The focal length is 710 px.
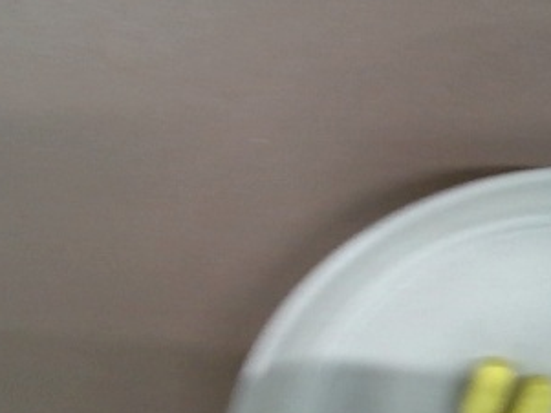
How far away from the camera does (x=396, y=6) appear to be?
0.20 metres

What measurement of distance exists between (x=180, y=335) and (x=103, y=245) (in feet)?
0.13

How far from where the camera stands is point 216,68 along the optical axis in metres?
0.21

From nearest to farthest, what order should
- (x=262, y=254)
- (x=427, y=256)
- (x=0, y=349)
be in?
(x=427, y=256)
(x=262, y=254)
(x=0, y=349)

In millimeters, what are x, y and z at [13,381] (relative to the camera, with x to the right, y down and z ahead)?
(-91, 61, 250)

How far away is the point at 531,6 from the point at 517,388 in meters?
0.11

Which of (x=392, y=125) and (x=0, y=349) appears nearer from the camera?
(x=392, y=125)

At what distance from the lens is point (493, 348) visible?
0.682ft

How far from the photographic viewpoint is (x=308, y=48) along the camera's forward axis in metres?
0.21

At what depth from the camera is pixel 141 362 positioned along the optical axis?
23.9cm

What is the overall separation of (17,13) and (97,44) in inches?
1.09

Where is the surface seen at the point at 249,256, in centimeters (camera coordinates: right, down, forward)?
(-0.8, 1.6, 22.3)

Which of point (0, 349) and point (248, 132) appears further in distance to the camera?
point (0, 349)

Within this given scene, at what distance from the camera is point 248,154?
0.22m

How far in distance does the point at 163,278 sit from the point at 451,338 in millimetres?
92

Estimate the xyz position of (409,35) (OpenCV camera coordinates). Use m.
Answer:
(0.038, -0.049, 0.200)

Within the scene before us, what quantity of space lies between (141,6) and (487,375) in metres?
0.15

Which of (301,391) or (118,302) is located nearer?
(301,391)

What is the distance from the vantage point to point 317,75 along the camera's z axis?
0.681ft

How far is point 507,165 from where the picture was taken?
0.664 feet

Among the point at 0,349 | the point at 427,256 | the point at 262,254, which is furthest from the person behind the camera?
the point at 0,349

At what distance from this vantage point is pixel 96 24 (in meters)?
0.22

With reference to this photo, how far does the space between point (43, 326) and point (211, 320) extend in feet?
0.20
